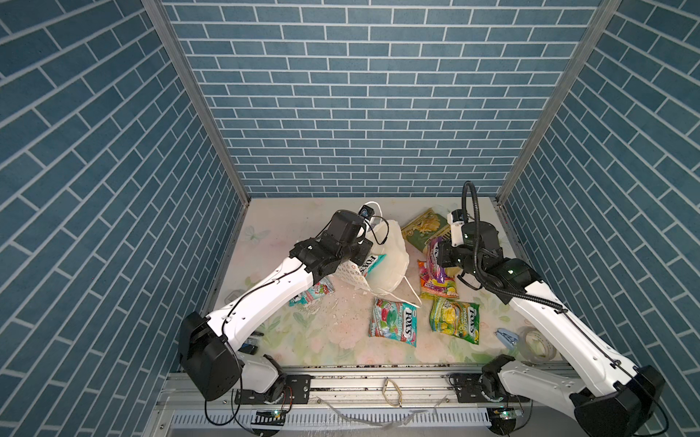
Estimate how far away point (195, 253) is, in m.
0.901
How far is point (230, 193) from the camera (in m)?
1.154
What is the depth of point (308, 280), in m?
0.511
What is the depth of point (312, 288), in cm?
91.5
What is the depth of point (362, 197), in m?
1.289
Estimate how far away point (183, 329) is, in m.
0.420
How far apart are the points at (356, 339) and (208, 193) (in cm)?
73.8
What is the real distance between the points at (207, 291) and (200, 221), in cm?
26.1
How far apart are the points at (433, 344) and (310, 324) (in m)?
0.394
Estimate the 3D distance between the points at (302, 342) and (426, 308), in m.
0.416
